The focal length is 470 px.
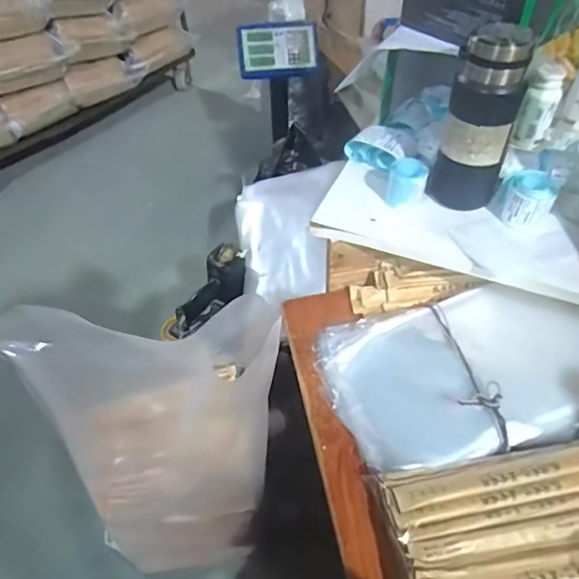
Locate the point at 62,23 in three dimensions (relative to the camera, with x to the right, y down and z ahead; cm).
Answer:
(-78.0, -91.4, 162.7)

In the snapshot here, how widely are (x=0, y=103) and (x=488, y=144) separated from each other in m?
1.640

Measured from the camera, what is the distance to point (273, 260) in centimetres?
101.2

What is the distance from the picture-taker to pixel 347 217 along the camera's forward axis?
63.6 cm

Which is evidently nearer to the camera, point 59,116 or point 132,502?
point 132,502

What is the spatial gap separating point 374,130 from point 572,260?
32.2cm

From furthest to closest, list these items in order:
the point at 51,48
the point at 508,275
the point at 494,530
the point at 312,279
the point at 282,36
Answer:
the point at 51,48 > the point at 282,36 > the point at 312,279 > the point at 508,275 > the point at 494,530

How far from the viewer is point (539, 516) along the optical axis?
45.8 cm

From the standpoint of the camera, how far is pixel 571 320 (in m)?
0.621

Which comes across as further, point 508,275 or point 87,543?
point 87,543

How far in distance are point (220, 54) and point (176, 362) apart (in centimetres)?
195.9

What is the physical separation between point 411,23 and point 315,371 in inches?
18.71

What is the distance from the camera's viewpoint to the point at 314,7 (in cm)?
138.9

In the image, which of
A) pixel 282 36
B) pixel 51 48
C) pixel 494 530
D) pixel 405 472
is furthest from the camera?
pixel 51 48

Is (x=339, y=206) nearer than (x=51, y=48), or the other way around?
(x=339, y=206)

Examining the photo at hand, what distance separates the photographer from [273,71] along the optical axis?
1404mm

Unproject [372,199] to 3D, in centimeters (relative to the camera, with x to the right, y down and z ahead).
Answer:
(11.4, -12.4, 64.9)

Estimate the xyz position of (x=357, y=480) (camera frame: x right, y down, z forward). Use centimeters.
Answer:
(7.6, 21.3, 52.9)

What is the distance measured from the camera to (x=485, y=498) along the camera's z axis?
0.472m

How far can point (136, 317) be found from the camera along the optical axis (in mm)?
1296

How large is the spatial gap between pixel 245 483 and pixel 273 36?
1242 mm

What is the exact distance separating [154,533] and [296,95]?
1553mm

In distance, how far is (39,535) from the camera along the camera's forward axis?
108.2cm
